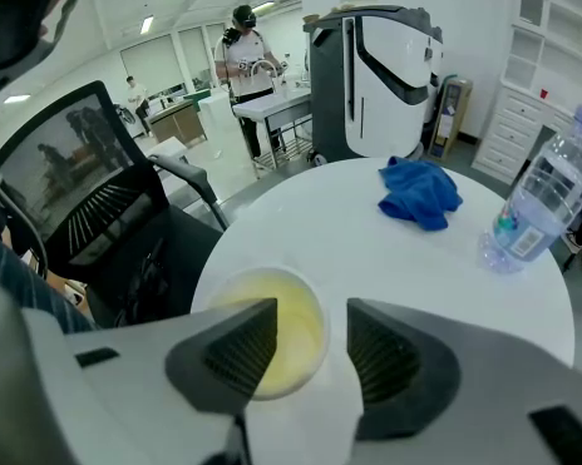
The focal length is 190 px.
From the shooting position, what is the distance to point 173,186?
1.28m

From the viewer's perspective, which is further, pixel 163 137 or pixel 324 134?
pixel 163 137

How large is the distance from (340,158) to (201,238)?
3.251ft

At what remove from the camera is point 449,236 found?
190 millimetres

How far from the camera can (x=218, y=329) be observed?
0.08 m

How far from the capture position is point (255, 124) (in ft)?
5.77

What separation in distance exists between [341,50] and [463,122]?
5.302 feet

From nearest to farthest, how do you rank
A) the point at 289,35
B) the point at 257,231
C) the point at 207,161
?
the point at 257,231 → the point at 207,161 → the point at 289,35

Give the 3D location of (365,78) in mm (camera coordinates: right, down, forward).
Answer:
(354, -750, 690)

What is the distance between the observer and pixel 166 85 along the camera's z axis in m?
3.90

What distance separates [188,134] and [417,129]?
10.415 ft

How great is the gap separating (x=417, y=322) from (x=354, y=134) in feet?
3.66

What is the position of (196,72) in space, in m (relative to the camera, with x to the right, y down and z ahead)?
(-2.914, -4.509, 4.055)

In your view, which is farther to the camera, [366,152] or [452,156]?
[452,156]

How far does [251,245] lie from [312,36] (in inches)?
46.33

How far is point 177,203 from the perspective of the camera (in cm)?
121.6

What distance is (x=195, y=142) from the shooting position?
9.253ft

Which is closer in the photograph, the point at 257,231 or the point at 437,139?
the point at 257,231

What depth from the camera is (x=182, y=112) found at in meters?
2.38

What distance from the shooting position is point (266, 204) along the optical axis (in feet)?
0.95

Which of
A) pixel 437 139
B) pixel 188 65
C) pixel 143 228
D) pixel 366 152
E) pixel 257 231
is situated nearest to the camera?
pixel 257 231

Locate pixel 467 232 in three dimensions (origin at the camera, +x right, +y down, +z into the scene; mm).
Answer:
(226, 8, 185)

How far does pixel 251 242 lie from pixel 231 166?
2.16 metres
